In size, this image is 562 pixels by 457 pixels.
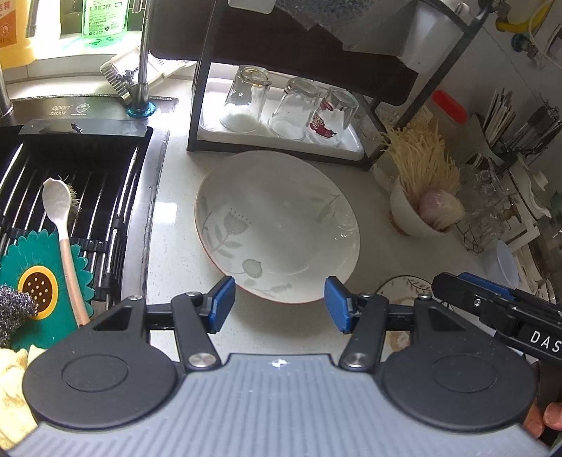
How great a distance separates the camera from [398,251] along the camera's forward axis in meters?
0.36

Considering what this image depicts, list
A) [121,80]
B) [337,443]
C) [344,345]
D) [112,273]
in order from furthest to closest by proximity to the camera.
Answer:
[121,80]
[344,345]
[112,273]
[337,443]

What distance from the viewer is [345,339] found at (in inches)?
10.21

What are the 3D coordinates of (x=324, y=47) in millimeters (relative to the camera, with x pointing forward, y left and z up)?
(296, -58, 234)

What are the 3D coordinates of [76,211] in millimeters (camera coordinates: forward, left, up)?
(287, 287, 13)

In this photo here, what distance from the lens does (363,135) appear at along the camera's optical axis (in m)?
0.44

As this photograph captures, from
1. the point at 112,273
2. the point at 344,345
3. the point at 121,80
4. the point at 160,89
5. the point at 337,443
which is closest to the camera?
the point at 337,443

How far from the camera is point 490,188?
0.37 meters

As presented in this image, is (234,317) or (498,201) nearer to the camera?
(234,317)

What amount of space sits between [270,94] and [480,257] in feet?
1.75

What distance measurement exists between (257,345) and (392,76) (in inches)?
16.35

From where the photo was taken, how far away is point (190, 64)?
1.190 ft

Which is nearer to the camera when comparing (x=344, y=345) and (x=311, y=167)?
(x=344, y=345)

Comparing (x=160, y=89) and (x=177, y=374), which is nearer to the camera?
(x=177, y=374)

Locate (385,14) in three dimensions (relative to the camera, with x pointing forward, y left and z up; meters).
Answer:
(0.200, -0.112, 0.221)

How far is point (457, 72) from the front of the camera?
39.9cm

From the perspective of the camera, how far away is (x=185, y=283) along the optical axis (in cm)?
23.4

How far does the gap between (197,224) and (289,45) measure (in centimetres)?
25.3

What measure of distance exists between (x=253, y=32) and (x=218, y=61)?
0.06 metres

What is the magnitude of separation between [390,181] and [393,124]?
9.9 centimetres

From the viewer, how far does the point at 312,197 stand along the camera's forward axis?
32.4 cm

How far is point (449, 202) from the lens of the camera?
11.71 inches
